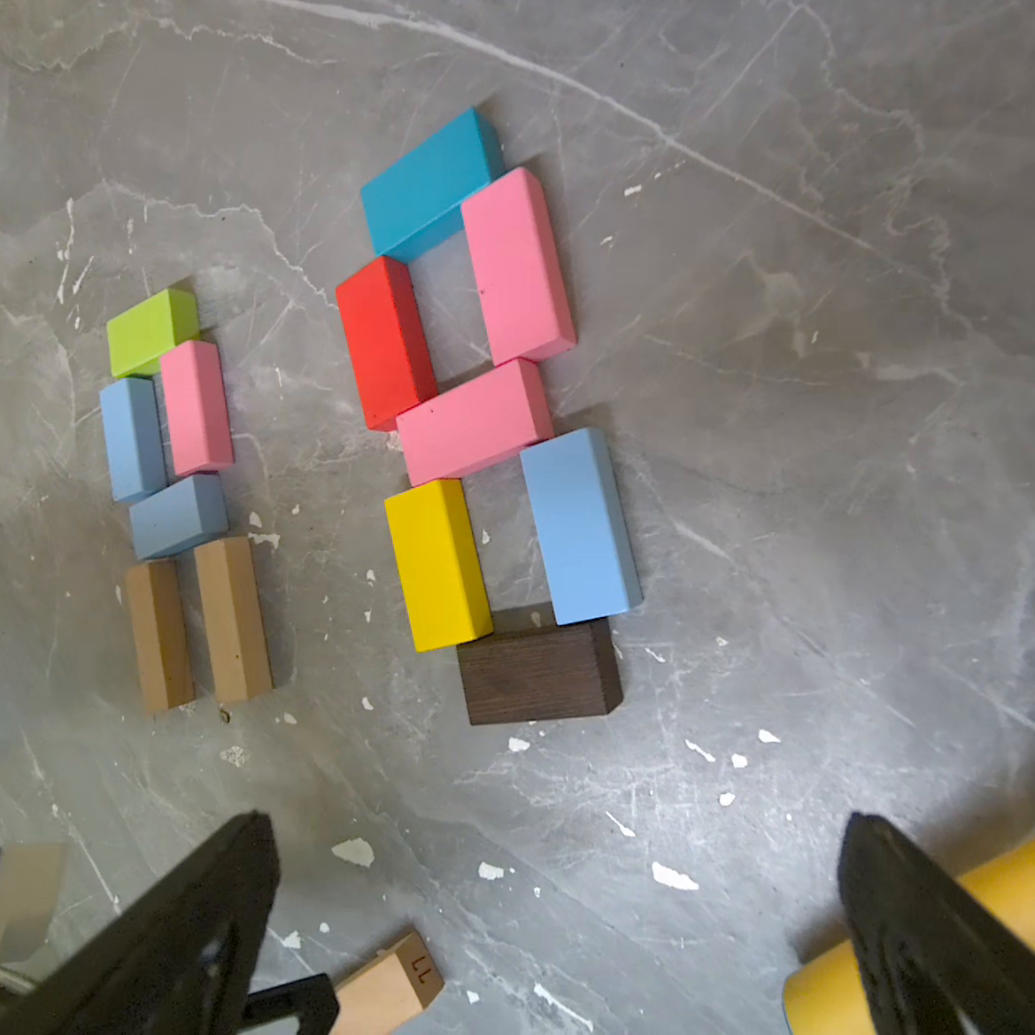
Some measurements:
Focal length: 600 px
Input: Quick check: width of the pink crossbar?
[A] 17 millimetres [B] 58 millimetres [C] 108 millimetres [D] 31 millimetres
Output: D
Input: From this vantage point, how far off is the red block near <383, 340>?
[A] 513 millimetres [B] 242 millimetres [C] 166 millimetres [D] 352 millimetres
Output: B
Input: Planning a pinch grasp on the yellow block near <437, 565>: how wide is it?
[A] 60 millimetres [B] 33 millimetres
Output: B
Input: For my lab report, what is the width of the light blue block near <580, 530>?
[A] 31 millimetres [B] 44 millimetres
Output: A
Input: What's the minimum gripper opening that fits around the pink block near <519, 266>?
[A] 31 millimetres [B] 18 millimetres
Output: A
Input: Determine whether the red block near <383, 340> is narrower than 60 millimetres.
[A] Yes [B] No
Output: A
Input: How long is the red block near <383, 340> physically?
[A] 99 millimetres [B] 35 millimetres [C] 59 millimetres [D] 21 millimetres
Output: C
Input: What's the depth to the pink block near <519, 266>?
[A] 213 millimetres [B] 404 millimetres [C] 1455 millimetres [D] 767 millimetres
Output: A
